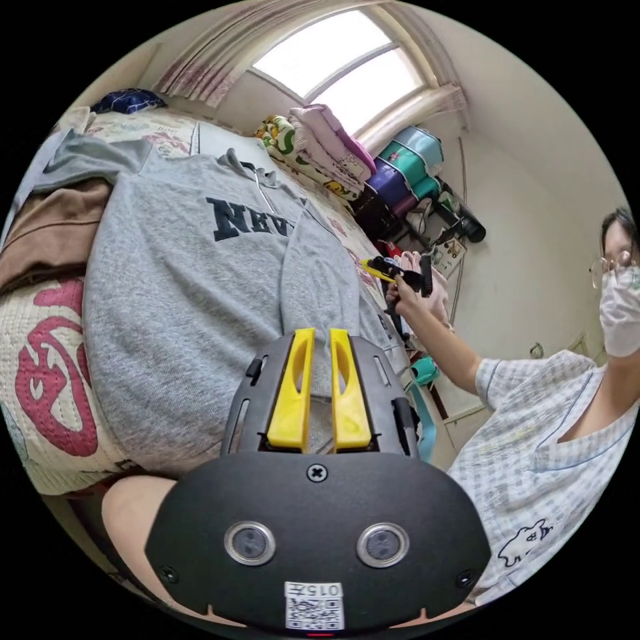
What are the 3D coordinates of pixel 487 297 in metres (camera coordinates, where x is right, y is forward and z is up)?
(2.548, 2.165, 0.438)

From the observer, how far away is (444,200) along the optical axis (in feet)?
6.43

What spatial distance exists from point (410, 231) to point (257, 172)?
288.9 centimetres

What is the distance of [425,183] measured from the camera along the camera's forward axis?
1.99m

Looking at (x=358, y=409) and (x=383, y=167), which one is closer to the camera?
(x=358, y=409)

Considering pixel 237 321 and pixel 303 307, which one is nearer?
pixel 237 321

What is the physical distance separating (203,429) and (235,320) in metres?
0.15

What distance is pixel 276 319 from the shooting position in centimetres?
31.1

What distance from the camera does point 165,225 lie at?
0.23 m

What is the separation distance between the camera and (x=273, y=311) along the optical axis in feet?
1.03

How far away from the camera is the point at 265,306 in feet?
1.01

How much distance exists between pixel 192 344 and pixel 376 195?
104.82 inches

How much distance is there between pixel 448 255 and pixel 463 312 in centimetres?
92.3

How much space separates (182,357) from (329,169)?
195.7 cm

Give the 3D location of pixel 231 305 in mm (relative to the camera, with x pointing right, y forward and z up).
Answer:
(-131, 254, 29)

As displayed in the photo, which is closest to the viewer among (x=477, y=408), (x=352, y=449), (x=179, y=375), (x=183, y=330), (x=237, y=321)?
(x=352, y=449)

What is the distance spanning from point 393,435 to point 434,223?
3.34 m

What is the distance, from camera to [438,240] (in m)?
2.12

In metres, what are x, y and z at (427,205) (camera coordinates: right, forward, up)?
(1.574, 2.159, 1.783)

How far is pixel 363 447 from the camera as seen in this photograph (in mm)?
62

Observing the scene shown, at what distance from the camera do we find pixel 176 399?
0.14m

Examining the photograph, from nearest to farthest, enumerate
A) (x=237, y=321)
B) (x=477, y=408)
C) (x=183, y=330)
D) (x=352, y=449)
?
(x=352, y=449) < (x=183, y=330) < (x=237, y=321) < (x=477, y=408)

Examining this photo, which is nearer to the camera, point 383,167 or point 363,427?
point 363,427
